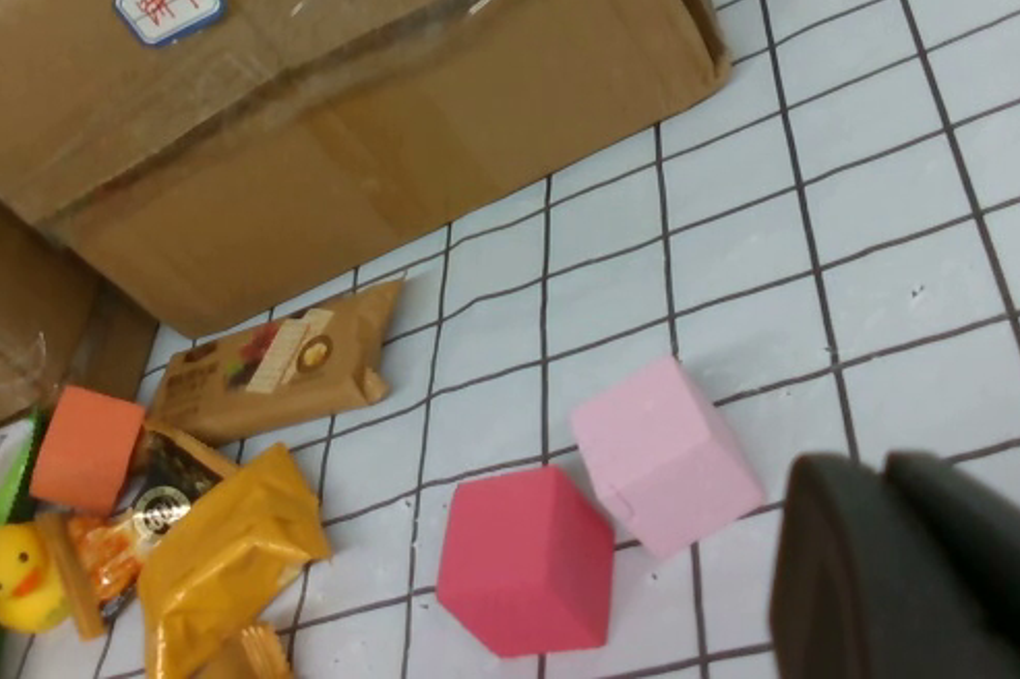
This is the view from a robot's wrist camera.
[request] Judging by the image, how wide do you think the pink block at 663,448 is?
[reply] Side to side, the width of the pink block at 663,448 is about 0.043 metres.
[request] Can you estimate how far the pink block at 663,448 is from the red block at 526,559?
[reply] The direct distance between the red block at 526,559 and the pink block at 663,448 works out to 0.048 metres.
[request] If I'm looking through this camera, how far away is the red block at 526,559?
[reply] In camera coordinates, the red block at 526,559 has a depth of 0.343 metres.
